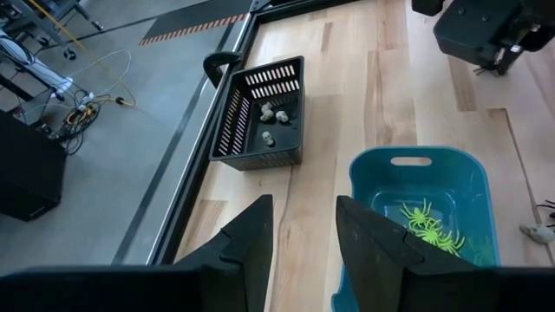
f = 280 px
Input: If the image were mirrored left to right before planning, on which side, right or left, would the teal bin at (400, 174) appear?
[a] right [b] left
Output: b
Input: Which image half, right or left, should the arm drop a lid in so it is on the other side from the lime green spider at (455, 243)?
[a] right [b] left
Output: b
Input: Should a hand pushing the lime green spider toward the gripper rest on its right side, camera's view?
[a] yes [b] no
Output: a
